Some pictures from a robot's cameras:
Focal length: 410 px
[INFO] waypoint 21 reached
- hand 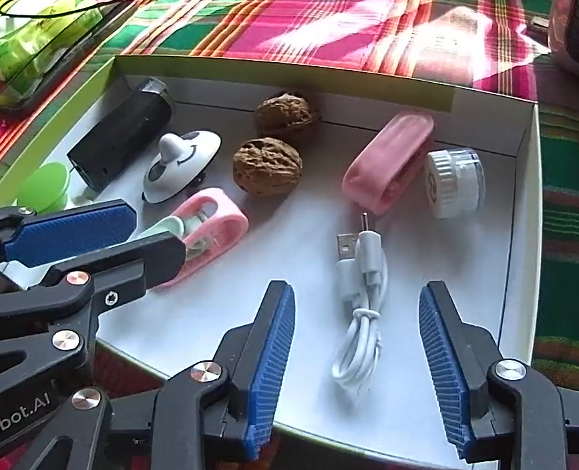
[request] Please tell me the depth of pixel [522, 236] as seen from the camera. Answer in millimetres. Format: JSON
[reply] {"estimate_mm": 136}
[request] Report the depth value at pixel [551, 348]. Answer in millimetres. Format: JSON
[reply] {"estimate_mm": 125}
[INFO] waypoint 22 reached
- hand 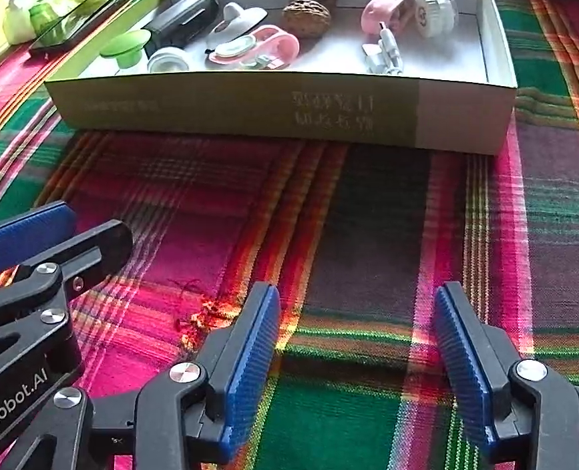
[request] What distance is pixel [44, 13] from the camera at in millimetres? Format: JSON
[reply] {"estimate_mm": 346}
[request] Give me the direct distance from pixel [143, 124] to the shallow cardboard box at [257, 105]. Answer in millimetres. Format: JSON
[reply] {"estimate_mm": 69}
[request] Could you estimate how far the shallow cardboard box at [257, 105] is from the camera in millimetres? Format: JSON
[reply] {"estimate_mm": 167}
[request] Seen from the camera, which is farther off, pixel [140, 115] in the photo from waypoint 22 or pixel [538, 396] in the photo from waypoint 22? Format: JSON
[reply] {"estimate": "pixel [140, 115] in the photo from waypoint 22"}
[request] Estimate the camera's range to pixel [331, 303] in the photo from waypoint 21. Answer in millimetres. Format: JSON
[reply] {"estimate_mm": 153}
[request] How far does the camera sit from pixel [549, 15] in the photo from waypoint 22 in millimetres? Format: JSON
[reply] {"estimate_mm": 224}
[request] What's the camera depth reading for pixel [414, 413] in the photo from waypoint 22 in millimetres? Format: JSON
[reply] {"estimate_mm": 105}
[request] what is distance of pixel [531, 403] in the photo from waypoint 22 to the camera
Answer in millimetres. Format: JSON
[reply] {"estimate_mm": 66}
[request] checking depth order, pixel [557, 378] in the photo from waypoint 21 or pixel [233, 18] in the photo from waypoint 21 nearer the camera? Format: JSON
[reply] {"estimate": "pixel [557, 378] in the photo from waypoint 21"}
